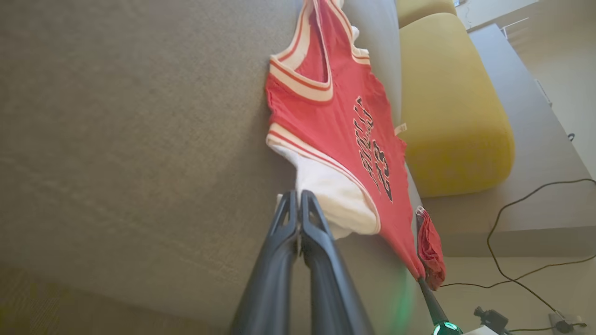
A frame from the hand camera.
The direct distance between the spot at (422, 167) and the yellow cushion at (447, 107) works out to 250 millimeters.
Along the camera's viewing axis, the yellow cushion at (447, 107) is 858 millimeters out.
The estimated distance from the spot at (163, 206) to the spot at (526, 91) is 1550 millimeters.
The depth of the spot at (163, 206) is 147 millimeters.
Taking depth into account, the spot at (311, 21) and the spot at (464, 16) are 2171 millimeters apart.
The image puts the spot at (464, 16) at a depth of 1688 millimeters.
Along the camera's viewing axis, the spot at (117, 250) is 127 millimeters out.
